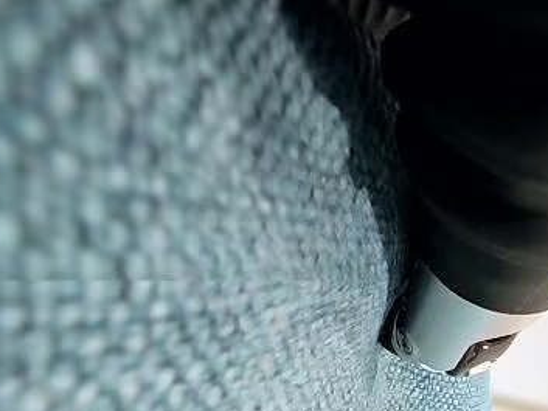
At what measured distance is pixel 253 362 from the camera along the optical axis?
68mm

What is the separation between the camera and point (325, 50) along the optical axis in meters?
0.07

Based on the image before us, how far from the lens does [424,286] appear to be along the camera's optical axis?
0.08 meters

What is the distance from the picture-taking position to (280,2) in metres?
0.07

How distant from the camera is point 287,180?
2.72 inches

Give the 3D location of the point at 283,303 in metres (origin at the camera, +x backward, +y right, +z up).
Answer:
(-0.070, 0.001, -0.014)

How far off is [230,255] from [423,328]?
0.04 meters

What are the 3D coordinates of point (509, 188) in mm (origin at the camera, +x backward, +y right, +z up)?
(-60, 30, 2)

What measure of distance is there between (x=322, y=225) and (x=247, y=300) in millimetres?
16

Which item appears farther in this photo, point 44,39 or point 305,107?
point 305,107

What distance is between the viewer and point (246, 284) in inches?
2.57

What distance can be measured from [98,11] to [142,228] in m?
0.02

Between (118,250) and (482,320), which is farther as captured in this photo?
(482,320)

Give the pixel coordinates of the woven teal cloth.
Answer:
(81, 338)

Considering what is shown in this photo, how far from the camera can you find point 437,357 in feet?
0.29

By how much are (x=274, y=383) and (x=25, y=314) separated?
3.7 cm

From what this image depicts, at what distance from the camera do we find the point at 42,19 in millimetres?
48
